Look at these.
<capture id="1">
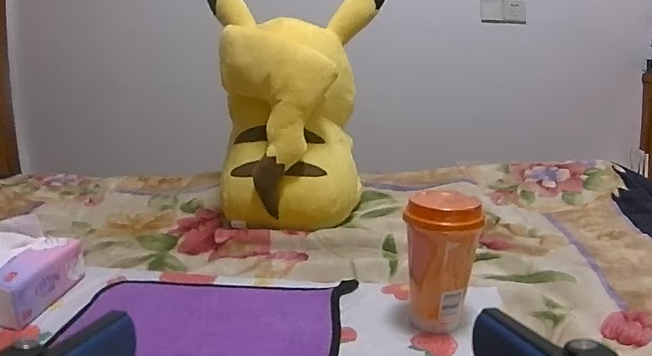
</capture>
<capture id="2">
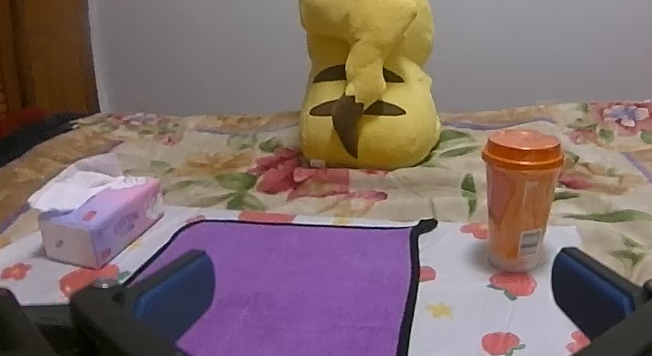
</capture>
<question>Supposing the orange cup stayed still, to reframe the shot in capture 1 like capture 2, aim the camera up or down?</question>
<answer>Down</answer>
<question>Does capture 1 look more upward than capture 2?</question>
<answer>Yes</answer>
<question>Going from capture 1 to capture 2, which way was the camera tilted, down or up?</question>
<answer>Down</answer>
